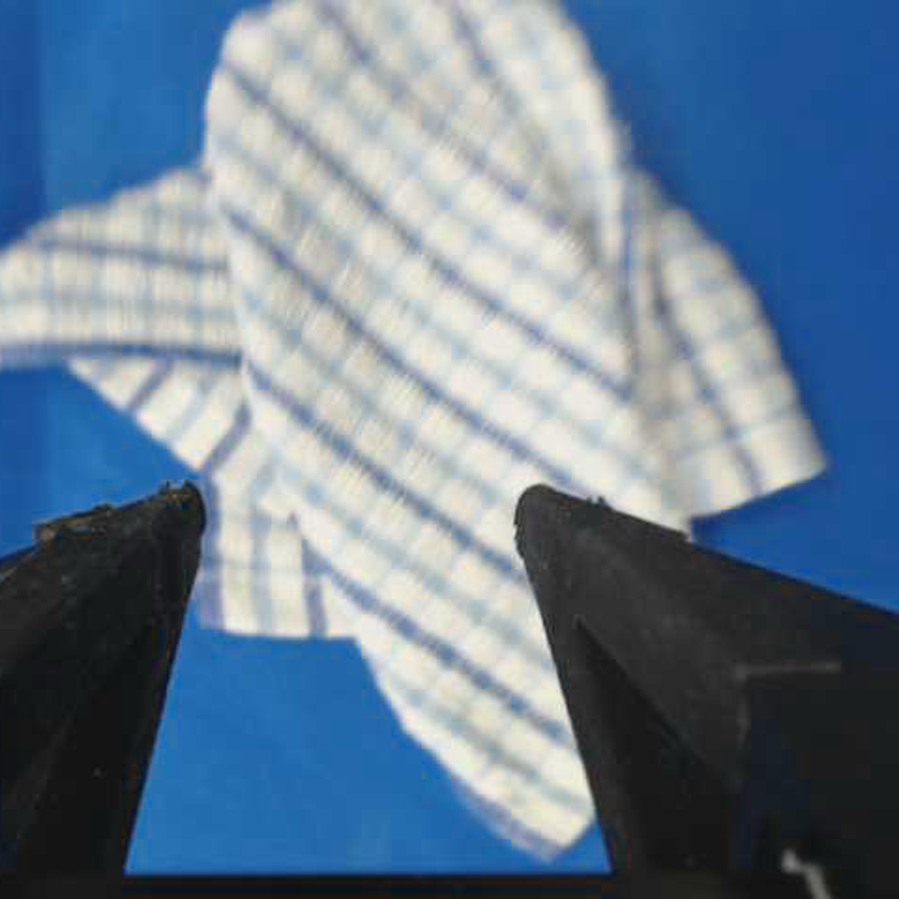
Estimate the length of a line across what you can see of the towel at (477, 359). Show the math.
Physical size ≈ 17.4 cm
Opposite edges: (203, 621), (658, 189)
Size in pixels = √((658 − 203)² + (621 − 189)²) = 627 px
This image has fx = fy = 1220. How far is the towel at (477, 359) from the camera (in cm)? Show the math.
Depth = focal length × physical size ÷ size in pixels = 1220 × 17.4 ÷ 627 = 33.9 cm
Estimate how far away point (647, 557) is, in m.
0.114
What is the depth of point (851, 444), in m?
0.338
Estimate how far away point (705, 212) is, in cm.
34.7
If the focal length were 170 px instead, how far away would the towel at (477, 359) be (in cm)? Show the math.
Depth = focal length × physical size ÷ size in pixels = 170 × 17.4 ÷ 627 = 4.7 cm
